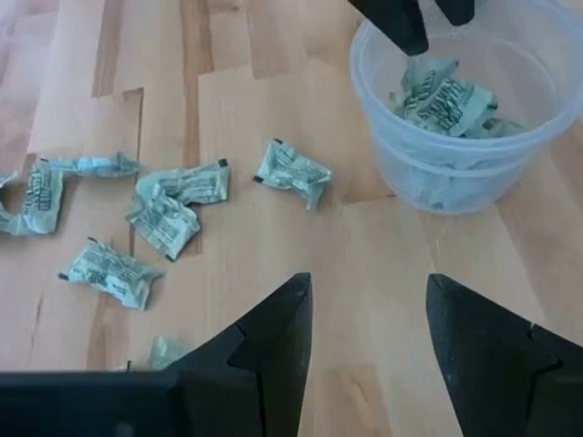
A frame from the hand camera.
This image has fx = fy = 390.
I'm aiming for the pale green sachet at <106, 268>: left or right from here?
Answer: left
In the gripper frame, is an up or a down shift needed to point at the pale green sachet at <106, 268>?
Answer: down
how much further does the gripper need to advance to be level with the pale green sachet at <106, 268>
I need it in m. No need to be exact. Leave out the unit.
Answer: 0.11
